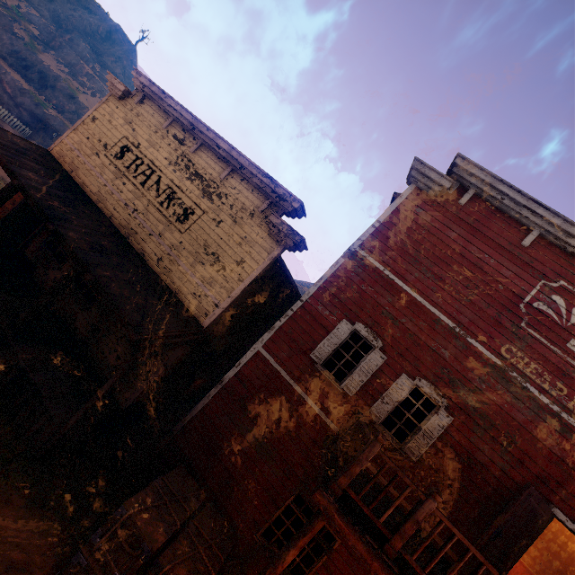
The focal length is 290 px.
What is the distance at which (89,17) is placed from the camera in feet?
154

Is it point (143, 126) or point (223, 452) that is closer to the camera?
point (223, 452)

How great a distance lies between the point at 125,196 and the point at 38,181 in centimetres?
233

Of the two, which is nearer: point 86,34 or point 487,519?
point 487,519

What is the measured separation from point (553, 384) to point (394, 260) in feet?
15.2

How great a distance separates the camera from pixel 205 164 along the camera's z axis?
9.87 meters

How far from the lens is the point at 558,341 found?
695 cm

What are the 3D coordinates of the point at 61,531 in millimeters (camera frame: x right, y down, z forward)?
(-4534, 4895, 5770)

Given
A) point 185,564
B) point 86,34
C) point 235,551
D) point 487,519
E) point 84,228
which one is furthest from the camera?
point 86,34

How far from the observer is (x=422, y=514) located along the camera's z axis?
13.1 ft

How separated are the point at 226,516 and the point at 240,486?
29.5 inches

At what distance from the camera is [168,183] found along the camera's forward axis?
32.6 ft

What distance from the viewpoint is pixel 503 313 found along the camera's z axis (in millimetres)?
7301

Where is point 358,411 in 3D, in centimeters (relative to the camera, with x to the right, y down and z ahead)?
(174, 306, 708)

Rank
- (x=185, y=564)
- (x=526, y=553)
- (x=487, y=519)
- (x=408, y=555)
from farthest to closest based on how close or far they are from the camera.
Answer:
(x=526, y=553) > (x=487, y=519) > (x=185, y=564) > (x=408, y=555)

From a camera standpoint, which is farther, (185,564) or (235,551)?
(235,551)

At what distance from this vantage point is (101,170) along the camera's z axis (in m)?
10.6

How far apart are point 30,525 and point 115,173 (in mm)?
10084

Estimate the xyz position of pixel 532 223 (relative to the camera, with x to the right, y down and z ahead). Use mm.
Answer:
(6477, -1699, 7605)

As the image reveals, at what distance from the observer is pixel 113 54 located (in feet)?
162

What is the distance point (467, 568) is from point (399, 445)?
7.35ft

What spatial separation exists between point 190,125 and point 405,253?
28.0 ft

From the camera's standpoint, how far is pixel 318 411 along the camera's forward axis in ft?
24.5
